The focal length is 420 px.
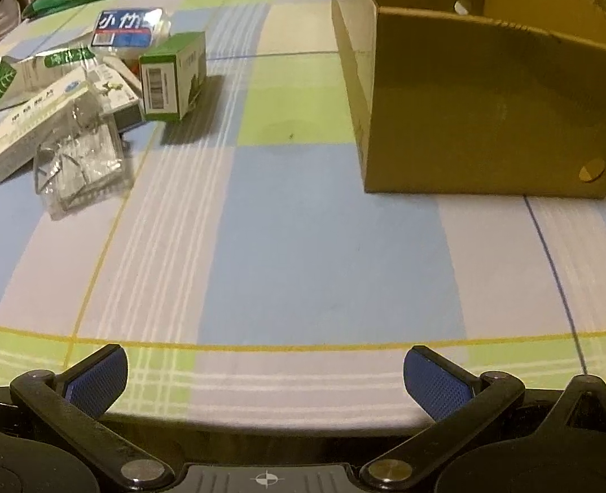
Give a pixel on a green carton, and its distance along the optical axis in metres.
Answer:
(173, 81), 0.291 metres

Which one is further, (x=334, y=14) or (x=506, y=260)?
(x=334, y=14)

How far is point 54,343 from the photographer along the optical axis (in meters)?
0.21

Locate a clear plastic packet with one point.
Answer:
(80, 166)

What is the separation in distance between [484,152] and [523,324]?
112 millimetres

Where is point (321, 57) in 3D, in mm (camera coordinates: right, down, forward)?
(23, -204, 425)

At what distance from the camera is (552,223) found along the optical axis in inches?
10.53

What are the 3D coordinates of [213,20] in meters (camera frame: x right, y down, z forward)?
(-0.116, -0.310, 0.508)

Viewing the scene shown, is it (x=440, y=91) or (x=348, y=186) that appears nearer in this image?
(x=440, y=91)

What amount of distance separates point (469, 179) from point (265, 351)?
178 millimetres

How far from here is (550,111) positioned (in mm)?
226

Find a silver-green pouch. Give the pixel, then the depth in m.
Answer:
(33, 68), 0.385 m

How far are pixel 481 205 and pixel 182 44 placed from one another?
0.864ft

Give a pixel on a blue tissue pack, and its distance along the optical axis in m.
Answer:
(124, 26), 0.375 m

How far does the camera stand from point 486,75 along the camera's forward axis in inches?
8.33

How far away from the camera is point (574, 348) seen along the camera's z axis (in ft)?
0.68

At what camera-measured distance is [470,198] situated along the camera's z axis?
28.3 cm

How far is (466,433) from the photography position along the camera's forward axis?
6.8cm

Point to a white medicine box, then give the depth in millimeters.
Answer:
(39, 128), 298 millimeters

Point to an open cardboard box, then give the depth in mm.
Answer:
[486,81], 215 mm

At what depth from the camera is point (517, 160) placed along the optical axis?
0.847 feet

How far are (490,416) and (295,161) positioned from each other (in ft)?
0.85

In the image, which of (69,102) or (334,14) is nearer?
(69,102)
